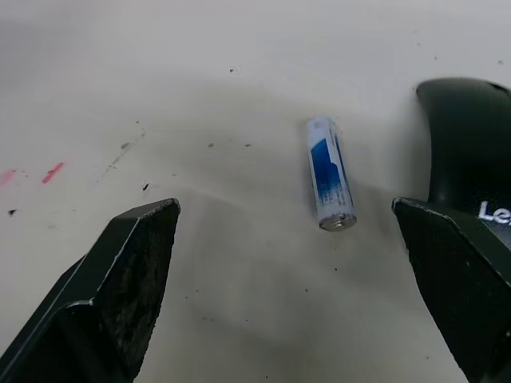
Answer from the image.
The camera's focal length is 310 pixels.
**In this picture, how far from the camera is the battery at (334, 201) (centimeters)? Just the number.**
11.4

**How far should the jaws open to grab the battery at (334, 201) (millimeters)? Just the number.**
12

